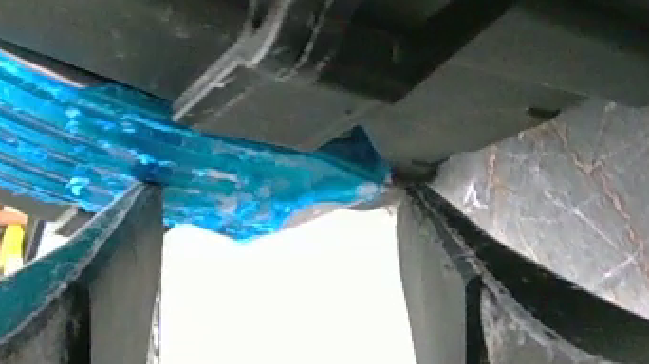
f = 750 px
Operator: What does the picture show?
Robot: A close-up from a gripper camera shows two dark jaws below a shiny, crinkled blue item, with dark grey surfaces above and a bright white area between the jaws.
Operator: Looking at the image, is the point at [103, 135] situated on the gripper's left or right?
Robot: I'd say left.
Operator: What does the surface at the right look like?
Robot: Grey with reddish-brown and pale streaks
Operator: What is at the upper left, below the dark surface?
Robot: It is a shiny, crinkled blue item that looks like a plastic wrapper.
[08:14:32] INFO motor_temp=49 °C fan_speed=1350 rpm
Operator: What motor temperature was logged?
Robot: The logged motor temperature was 49 °C.
